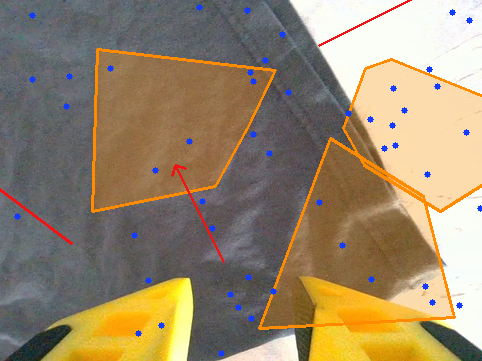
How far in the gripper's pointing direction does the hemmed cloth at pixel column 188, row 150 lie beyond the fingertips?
117 mm
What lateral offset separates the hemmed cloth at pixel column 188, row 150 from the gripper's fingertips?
34 mm left
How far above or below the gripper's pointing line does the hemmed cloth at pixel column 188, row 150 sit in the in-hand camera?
4 mm up
